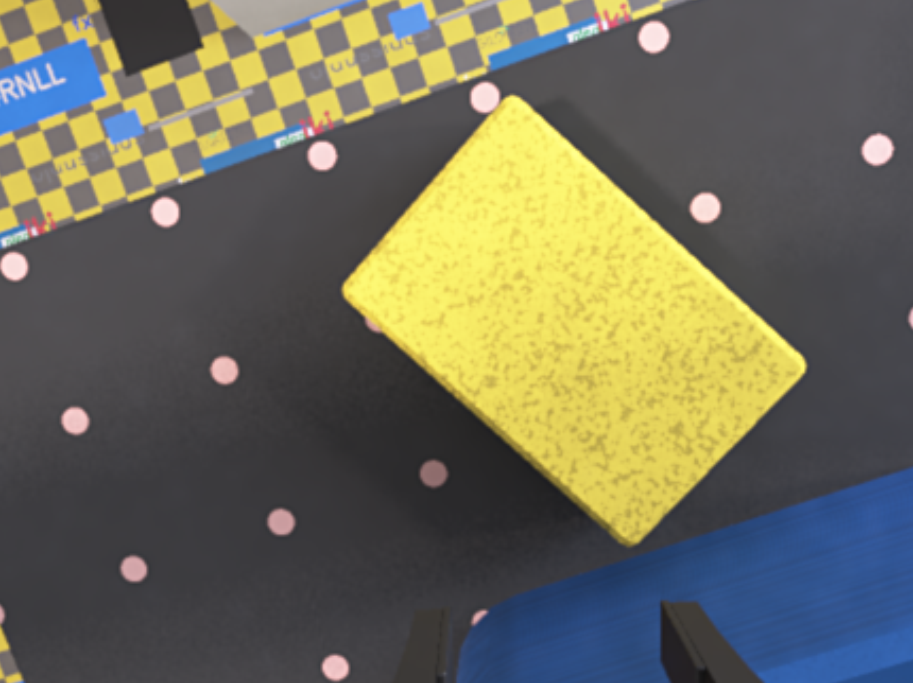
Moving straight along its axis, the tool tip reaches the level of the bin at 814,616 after 4.9 centimetres.
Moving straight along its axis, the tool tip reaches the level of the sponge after 8.0 centimetres.
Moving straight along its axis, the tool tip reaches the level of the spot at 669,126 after 10.8 centimetres.
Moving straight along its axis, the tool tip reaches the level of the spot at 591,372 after 7.9 centimetres.
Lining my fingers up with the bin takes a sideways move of 6.2 centimetres to the right.
